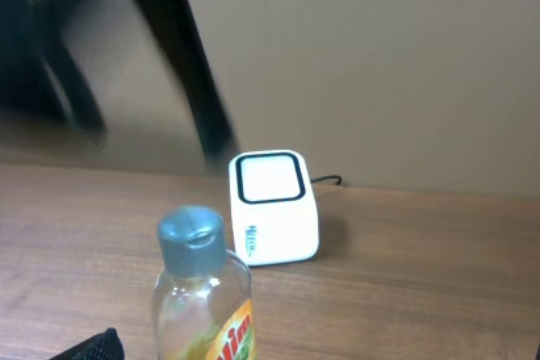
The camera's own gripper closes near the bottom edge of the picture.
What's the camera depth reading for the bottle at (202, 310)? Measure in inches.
Roughly 8.2in
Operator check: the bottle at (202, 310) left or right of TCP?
Left
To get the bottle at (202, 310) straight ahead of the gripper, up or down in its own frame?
Down
